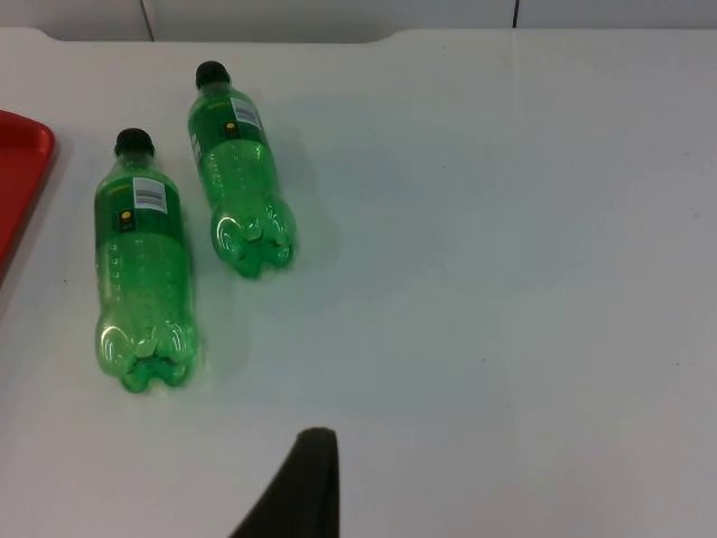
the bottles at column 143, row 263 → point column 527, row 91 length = 400 mm.
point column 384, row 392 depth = 448 mm.
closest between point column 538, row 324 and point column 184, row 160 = Point column 538, row 324.
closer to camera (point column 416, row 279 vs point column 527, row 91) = Point column 416, row 279.
